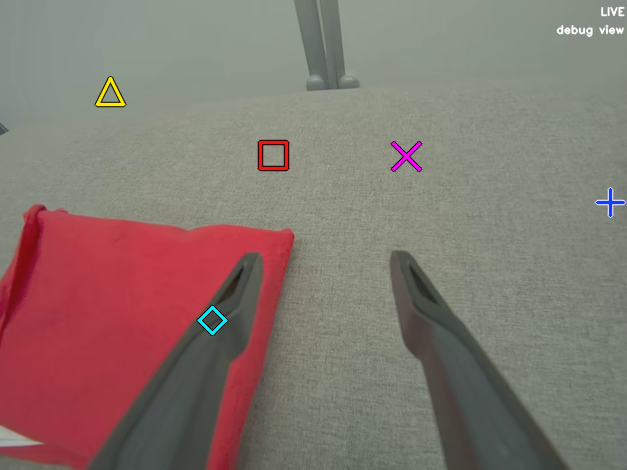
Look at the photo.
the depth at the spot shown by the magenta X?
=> 27.0cm
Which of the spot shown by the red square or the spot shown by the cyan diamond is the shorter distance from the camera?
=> the spot shown by the cyan diamond
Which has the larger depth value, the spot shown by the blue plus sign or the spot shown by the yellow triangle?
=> the spot shown by the yellow triangle
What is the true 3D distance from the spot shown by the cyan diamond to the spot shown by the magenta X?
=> 23.3cm
